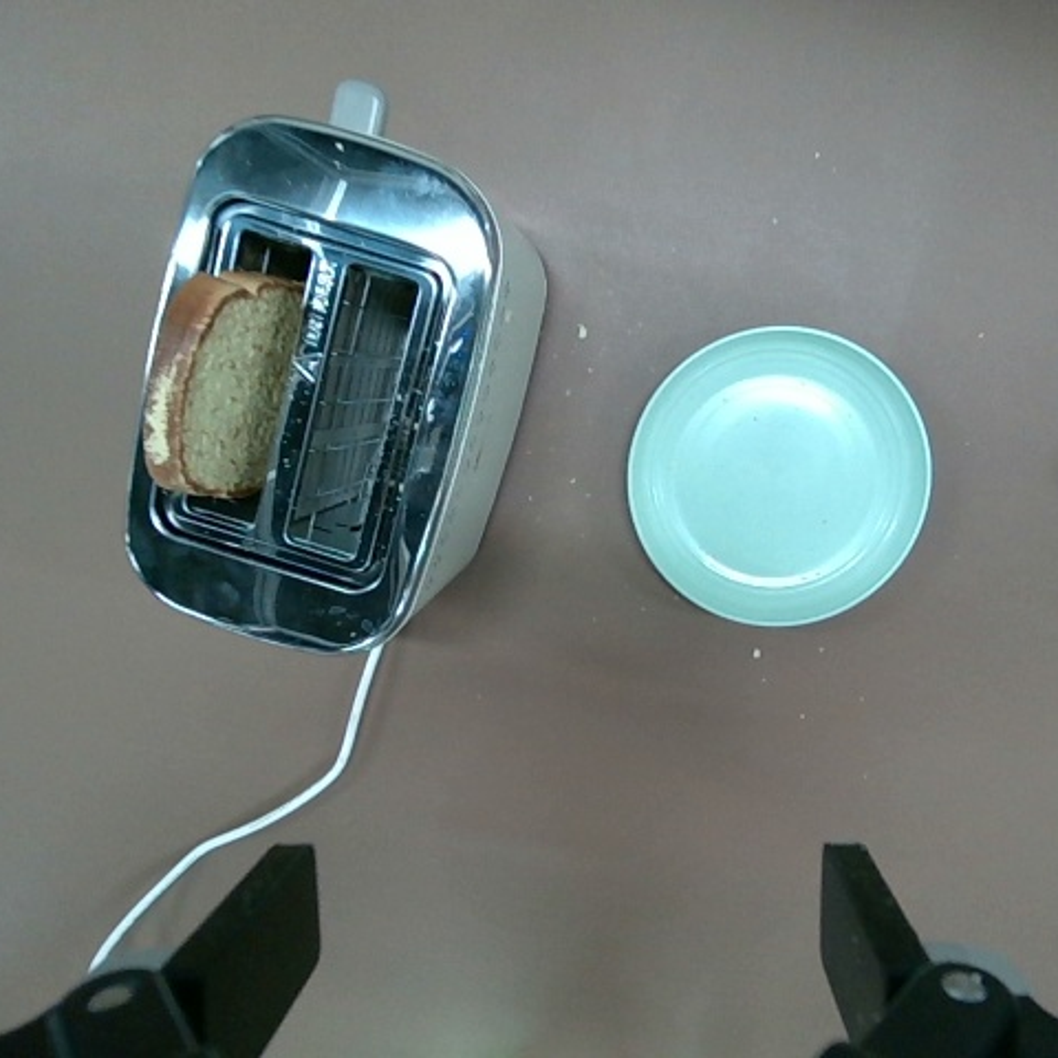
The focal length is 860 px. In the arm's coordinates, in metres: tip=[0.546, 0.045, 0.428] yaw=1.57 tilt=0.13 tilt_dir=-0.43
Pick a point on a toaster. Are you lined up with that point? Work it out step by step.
Toaster: pixel (426, 287)
Where the gripper would land: (644, 501)
Offset right in the picture ≈ -0.092 m
Offset up in the picture ≈ 0.129 m
Picture right, in the arm's axes = (cos(yaw), sin(yaw)) = (cos(1.57), sin(1.57)) = (0.001, 1.000)
Picture up, in the arm's axes = (-sin(yaw), cos(yaw)) = (-1.000, 0.001)
Move = offset right × picture right + offset up × picture up = -0.092 × (0.001, 1.000) + 0.129 × (-1.000, 0.001) = (-0.129, -0.092) m
New position = tip + move = (0.546, 0.045) + (-0.129, -0.092) = (0.417, -0.047) m
Length of the move = √((-0.129)² + (-0.092)²) = 0.158 m
Lined up (within 0.02 m)? 0.158 ≥ 0.02, so no
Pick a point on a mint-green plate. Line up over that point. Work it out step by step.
Mint-green plate: pixel (779, 452)
Where the gripper would land: (644, 501)
Offset right in the picture ≈ 0.091 m
Offset up in the picture ≈ 0.029 m
Picture right, in the arm's axes = (cos(yaw), sin(yaw)) = (cos(1.57), sin(1.57)) = (0.001, 1.000)
Picture up, in the arm's axes = (-sin(yaw), cos(yaw)) = (-1.000, 0.001)
Move = offset right × picture right + offset up × picture up = 0.091 × (0.001, 1.000) + 0.029 × (-1.000, 0.001) = (-0.029, 0.091) m
New position = tip + move = (0.546, 0.045) + (-0.029, 0.091) = (0.517, 0.136) m
Length of the move = √((-0.029)² + 0.091²) = 0.096 m
Lined up to begin with (within 0.02 m)? 0.096 ≥ 0.02, so no
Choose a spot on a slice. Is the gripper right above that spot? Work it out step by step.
Slice: pixel (230, 331)
Where the gripper would land: (644, 501)
Offset right in the picture ≈ -0.173 m
Offset up in the picture ≈ 0.111 m
Picture right, in the arm's axes = (cos(yaw), sin(yaw)) = (cos(1.57), sin(1.57)) = (0.001, 1.000)
Picture up, in the arm's axes = (-sin(yaw), cos(yaw)) = (-1.000, 0.001)
Move = offset right × picture right + offset up × picture up = -0.173 × (0.001, 1.000) + 0.111 × (-1.000, 0.001) = (-0.111, -0.173) m
New position = tip + move = (0.546, 0.045) + (-0.111, -0.173) = (0.435, -0.128) m
Length of the move = √((-0.111)² + (-0.173)²) = 0.206 m
Lined up (within 0.02 m)? 0.206 ≥ 0.02, so no
